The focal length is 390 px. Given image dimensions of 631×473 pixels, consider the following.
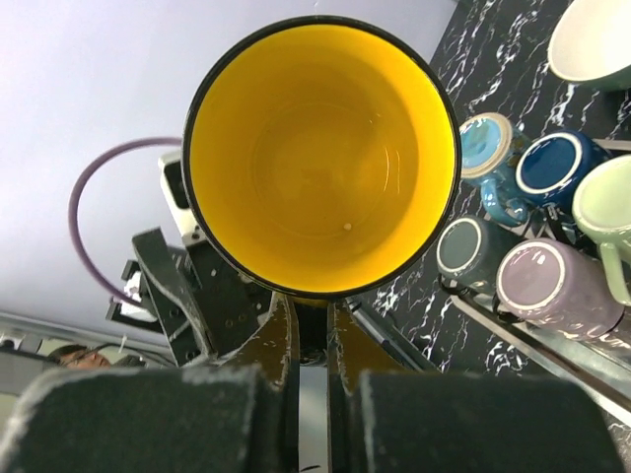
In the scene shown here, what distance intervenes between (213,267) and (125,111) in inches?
23.32

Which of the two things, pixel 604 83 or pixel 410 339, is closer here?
pixel 604 83

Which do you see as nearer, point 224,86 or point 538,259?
point 224,86

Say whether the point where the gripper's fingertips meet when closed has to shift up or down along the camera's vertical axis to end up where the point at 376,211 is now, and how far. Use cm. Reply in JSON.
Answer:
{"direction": "up", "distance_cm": 3.0}

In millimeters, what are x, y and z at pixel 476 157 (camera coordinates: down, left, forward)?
(-99, -186, 454)

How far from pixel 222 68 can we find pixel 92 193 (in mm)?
770

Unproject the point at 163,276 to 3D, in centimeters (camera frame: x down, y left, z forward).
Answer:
(2.3, 10.0, 24.6)

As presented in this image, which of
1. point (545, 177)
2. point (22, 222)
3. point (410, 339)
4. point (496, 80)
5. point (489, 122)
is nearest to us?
point (545, 177)

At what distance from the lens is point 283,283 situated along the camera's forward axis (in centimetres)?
12.2

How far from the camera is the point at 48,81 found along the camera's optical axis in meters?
0.677

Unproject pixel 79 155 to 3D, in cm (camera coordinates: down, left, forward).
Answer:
(-16.2, 45.5, 72.4)

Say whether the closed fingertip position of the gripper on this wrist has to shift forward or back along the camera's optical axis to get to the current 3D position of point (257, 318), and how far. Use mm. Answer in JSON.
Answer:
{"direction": "forward", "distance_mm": 133}

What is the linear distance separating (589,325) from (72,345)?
89.6cm

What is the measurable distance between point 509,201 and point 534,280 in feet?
0.390

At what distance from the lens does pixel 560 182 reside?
38.3cm

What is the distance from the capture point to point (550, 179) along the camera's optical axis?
0.395 m

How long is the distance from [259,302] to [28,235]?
0.683 meters

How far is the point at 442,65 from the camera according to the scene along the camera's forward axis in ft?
2.655

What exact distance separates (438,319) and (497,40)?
506 mm

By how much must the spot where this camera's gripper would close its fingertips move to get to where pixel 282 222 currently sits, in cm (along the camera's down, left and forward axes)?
(-2.7, 1.3, 0.1)

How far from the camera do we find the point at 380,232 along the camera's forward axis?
0.453 ft

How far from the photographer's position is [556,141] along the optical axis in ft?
1.328

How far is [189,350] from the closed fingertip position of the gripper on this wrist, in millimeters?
145

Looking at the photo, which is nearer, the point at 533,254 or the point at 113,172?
the point at 533,254

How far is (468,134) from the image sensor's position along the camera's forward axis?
47.1 cm

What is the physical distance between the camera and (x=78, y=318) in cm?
80.9

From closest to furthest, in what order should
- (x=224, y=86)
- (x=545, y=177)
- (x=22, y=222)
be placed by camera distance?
(x=224, y=86)
(x=545, y=177)
(x=22, y=222)
